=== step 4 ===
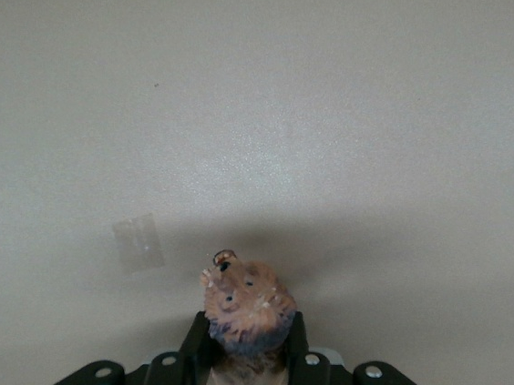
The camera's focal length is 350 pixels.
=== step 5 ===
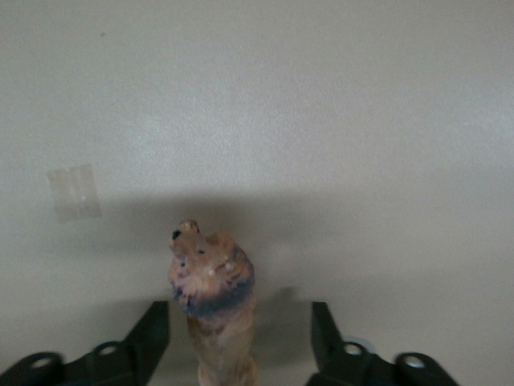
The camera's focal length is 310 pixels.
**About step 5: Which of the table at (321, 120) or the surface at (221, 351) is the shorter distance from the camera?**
surface at (221, 351)

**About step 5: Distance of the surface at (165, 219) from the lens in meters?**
0.176

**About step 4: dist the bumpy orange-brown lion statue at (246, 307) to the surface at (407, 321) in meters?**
0.108

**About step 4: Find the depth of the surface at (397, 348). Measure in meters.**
0.188

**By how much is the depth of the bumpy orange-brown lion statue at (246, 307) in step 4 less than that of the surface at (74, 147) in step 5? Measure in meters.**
0.037

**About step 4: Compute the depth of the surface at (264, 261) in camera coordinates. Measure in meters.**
0.191

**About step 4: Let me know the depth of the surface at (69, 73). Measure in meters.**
0.193

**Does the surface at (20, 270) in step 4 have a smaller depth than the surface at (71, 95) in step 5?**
No.

